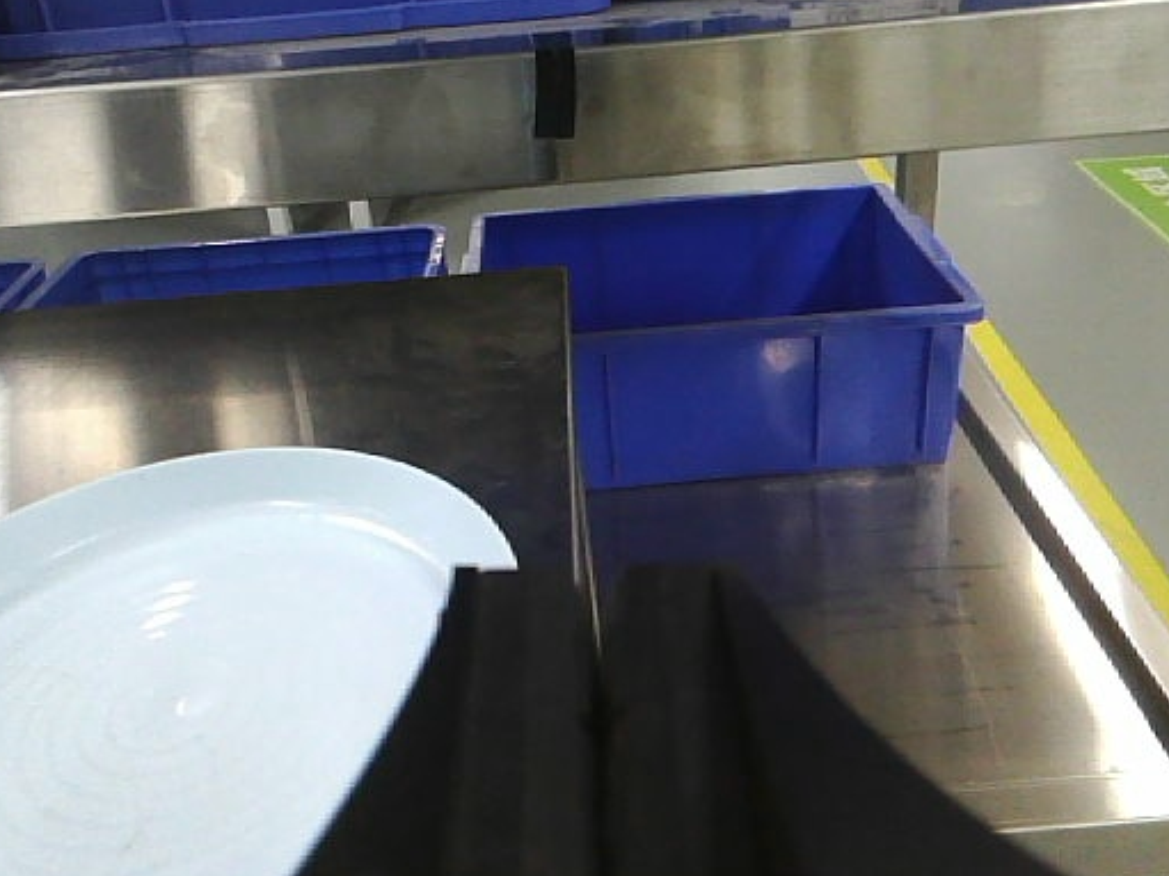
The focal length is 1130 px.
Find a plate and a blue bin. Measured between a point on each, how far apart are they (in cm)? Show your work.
Plate: at (138, 687), depth ≈ 29.7 cm
Blue bin: at (163, 271), depth ≈ 120.0 cm
Difference in the image plane ≈ 37.9 cm
Depth difference = 120.0 - 29.7 = 90.3 cm
Straight-line distance = √(difference in the image plane² + depth difference²) = √(37.9² + 90.3²) = 97.9 cm
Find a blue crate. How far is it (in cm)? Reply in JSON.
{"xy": [762, 332], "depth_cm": 106.8}
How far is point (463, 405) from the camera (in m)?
0.43
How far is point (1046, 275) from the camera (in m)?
2.60
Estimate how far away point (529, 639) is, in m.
0.10
